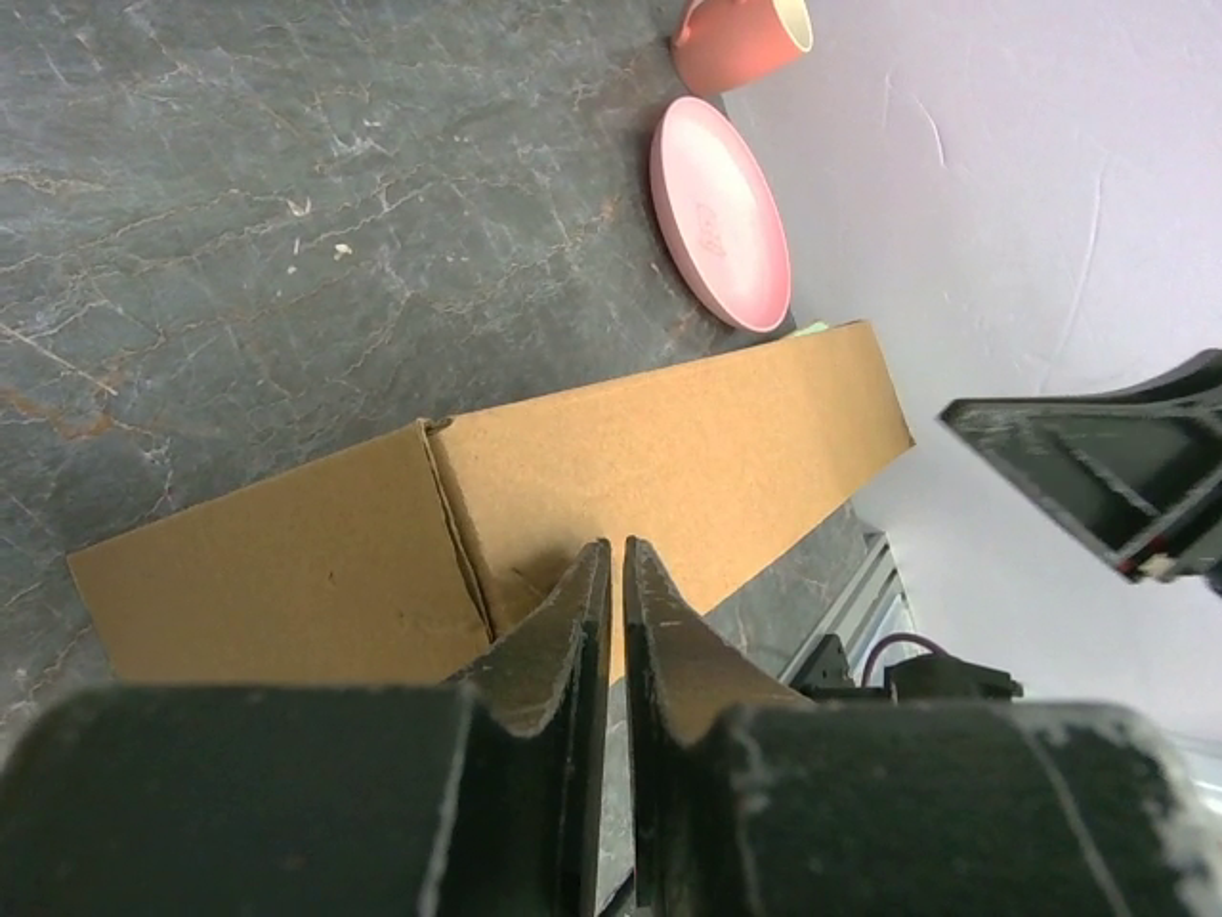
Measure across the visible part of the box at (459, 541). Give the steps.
Actual size: about 31.2 cm
Edges: (99, 634), (906, 428)
Apparent size = sqrt((906 - 99)^2 + (634 - 428)^2) = 833 px
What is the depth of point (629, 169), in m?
0.557
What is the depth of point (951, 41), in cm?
64.3
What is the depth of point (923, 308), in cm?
71.8
